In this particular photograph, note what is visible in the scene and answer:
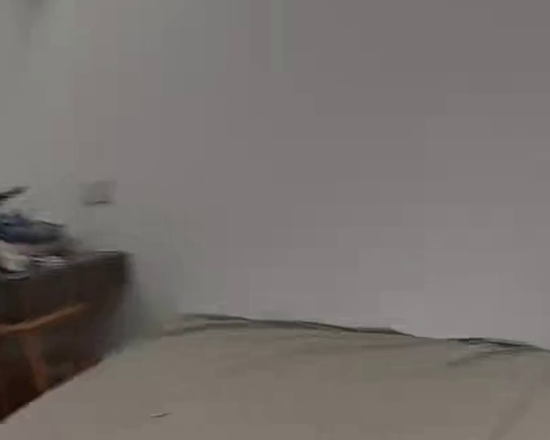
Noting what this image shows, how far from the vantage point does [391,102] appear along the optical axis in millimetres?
1298

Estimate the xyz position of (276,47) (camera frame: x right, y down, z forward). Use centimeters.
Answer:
(-3.9, -64.5, 143.0)

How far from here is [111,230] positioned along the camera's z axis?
1669 mm

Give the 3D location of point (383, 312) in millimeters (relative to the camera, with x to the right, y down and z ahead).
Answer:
(375, 321, 1302)

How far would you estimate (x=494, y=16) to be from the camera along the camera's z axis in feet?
3.88

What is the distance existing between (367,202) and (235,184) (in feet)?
1.60

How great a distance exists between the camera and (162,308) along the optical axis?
5.227 ft

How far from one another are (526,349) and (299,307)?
833mm

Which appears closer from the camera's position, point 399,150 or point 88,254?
point 399,150

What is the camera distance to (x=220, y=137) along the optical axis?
1495mm

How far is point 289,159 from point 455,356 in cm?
87.4

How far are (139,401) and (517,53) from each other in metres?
1.54

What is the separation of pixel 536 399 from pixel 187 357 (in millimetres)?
947

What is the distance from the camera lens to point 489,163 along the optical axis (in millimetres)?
1187

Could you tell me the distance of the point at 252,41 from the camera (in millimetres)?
1461

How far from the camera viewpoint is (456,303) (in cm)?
121.8

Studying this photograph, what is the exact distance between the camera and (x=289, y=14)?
55.80 inches

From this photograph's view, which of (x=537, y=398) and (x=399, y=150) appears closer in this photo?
(x=537, y=398)

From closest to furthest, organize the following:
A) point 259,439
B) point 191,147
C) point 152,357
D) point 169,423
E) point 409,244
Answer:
point 259,439 < point 169,423 < point 152,357 < point 409,244 < point 191,147

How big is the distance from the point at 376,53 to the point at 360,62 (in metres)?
0.06

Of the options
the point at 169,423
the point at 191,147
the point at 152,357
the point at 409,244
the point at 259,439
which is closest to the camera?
the point at 259,439

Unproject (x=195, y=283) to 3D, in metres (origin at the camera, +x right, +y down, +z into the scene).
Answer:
(-0.316, 0.231, 1.538)

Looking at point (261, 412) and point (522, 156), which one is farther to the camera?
point (522, 156)
